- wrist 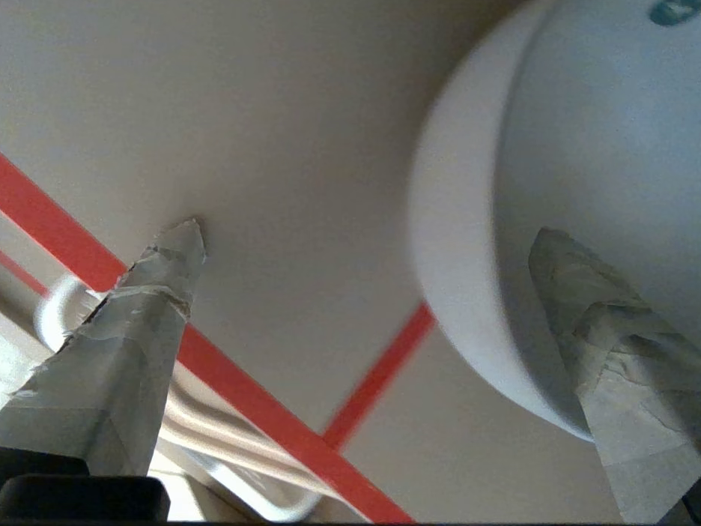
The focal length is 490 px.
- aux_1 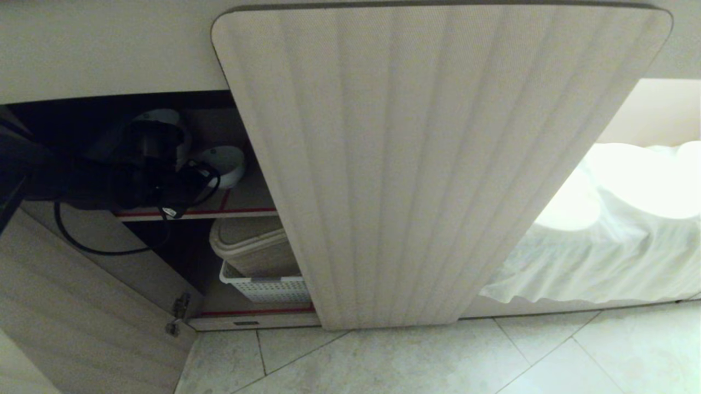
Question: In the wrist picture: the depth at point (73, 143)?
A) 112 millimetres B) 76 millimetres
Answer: A

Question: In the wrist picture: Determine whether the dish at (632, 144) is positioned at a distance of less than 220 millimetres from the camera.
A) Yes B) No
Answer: A

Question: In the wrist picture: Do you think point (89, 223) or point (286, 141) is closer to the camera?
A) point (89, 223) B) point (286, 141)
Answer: A

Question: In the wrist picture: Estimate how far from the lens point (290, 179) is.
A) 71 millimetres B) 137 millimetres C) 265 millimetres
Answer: B

